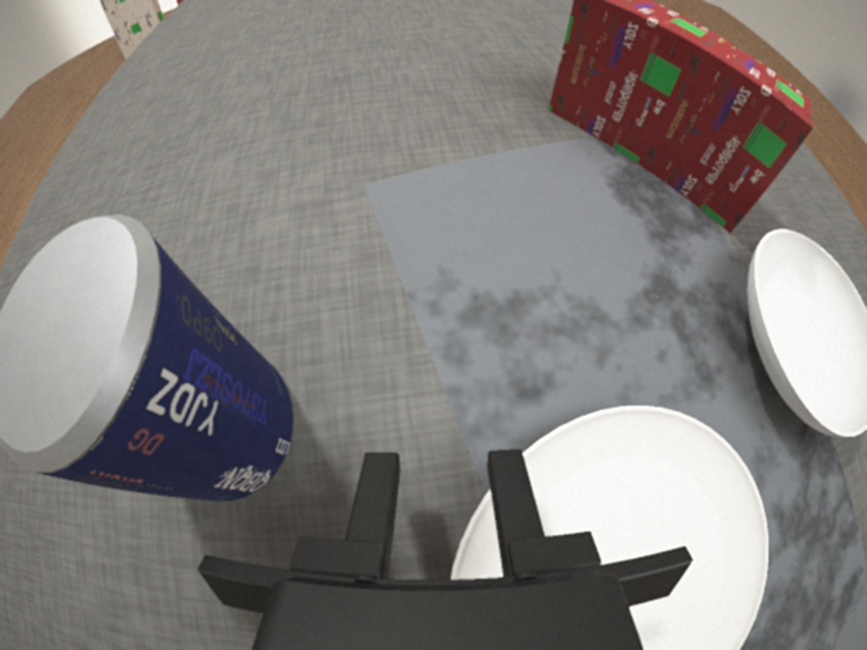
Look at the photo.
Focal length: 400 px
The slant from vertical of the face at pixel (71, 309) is 90°.
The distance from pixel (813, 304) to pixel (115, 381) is 36 cm.
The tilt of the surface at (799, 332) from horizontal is 0°.
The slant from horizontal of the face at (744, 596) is 31°.
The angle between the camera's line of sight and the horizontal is 65°.
